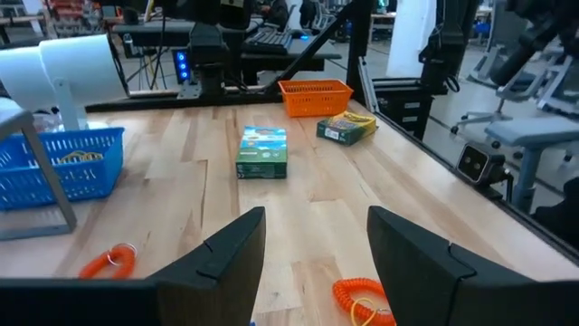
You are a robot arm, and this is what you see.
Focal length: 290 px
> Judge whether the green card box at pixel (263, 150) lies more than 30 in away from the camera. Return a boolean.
False
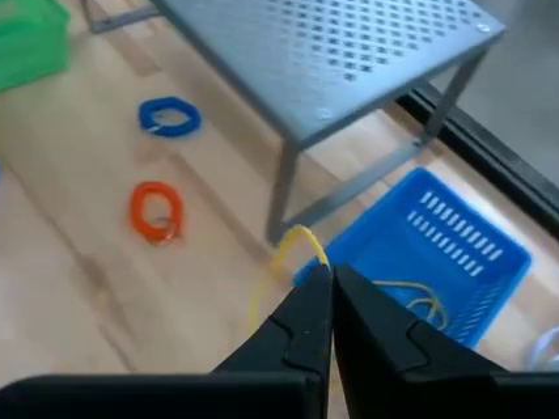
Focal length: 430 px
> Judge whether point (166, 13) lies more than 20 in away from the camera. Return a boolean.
False
